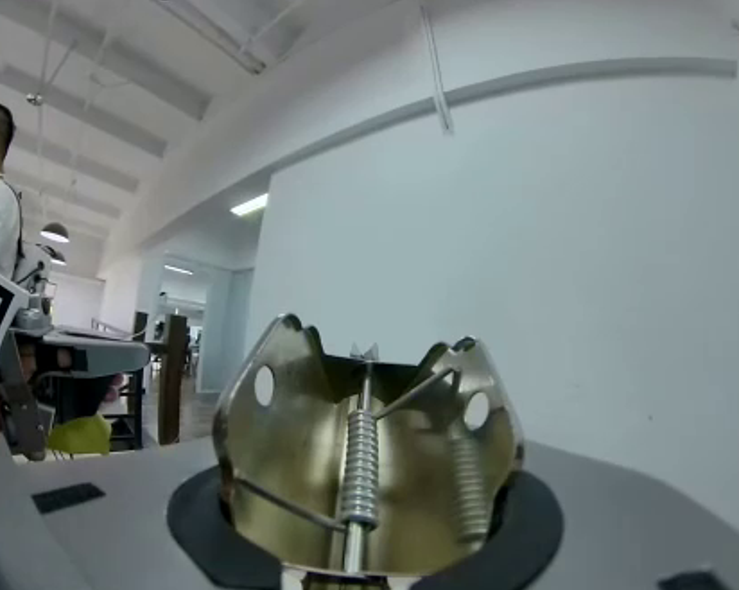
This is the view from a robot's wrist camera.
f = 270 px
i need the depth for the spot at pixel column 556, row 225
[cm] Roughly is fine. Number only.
66

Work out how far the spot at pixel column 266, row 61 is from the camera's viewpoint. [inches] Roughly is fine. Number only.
68

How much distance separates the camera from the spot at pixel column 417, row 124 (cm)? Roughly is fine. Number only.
98

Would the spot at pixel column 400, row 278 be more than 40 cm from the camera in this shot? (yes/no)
yes

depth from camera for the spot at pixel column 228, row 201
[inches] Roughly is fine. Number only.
72

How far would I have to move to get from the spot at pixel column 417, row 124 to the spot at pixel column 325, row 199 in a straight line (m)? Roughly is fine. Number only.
0.51

